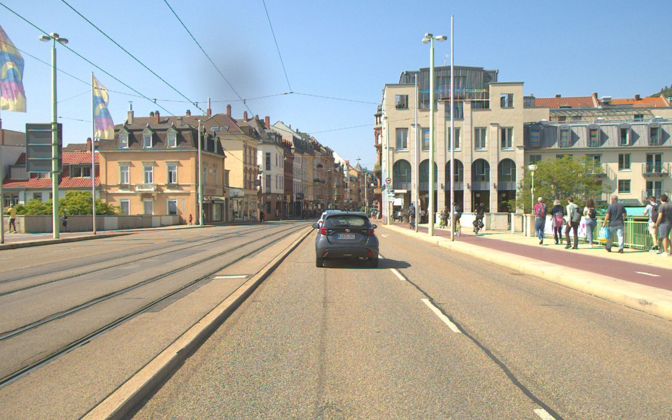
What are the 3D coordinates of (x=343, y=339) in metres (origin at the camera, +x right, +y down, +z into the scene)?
(0.09, 1.48, 7.37)

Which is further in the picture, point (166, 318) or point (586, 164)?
point (586, 164)

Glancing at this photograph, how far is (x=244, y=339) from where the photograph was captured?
7282mm

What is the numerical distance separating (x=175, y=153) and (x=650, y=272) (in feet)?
204

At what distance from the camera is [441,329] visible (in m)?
7.97

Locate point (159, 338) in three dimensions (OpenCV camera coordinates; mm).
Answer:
(-1983, 1377, 6913)

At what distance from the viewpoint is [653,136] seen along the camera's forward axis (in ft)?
227

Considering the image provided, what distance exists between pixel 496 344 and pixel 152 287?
7.17 m

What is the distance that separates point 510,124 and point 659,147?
15.8 m

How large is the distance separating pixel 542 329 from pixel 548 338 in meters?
0.65

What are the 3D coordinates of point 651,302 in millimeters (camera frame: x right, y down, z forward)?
(4978, 1394, 9568)

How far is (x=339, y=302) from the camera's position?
10286 millimetres

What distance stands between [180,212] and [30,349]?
64825mm

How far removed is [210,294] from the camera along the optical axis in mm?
10538

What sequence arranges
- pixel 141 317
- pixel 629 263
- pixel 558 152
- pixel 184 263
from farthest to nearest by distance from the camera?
pixel 558 152
pixel 184 263
pixel 629 263
pixel 141 317

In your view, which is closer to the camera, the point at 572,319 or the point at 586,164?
the point at 572,319

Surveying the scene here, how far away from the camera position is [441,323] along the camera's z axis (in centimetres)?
845

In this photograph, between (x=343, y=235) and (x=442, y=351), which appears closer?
(x=442, y=351)

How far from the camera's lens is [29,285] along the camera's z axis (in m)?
12.3

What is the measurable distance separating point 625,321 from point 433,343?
328cm

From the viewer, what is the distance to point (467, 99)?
68.6 meters

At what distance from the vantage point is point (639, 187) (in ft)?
215

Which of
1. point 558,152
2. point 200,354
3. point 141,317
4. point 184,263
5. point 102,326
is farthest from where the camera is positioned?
point 558,152
